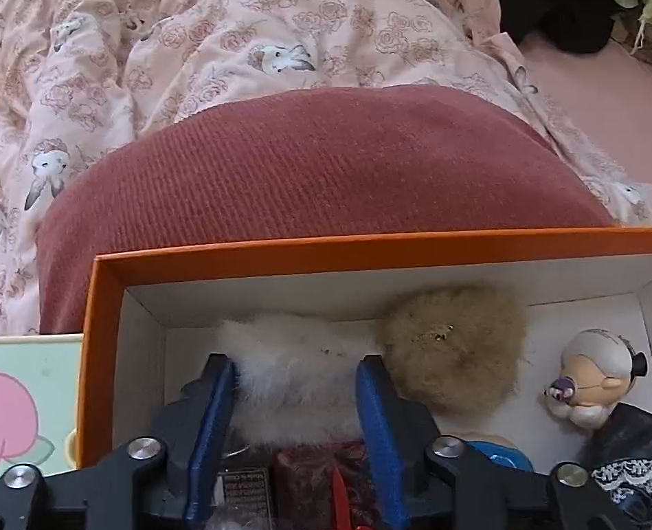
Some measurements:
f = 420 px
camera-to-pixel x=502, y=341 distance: 5 in
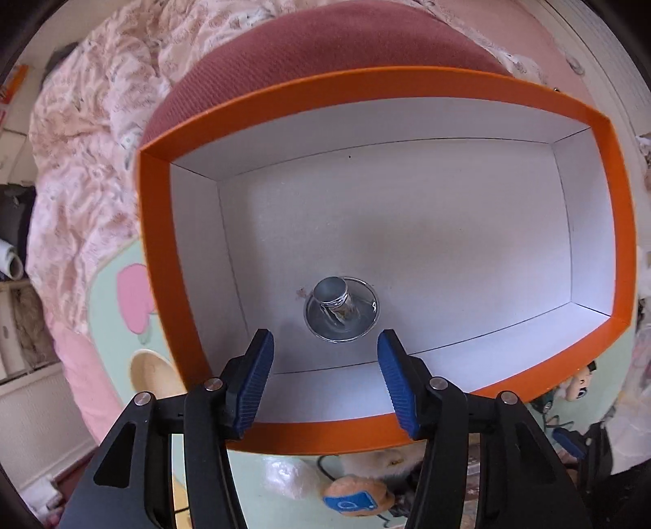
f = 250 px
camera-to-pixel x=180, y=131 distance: 3 in
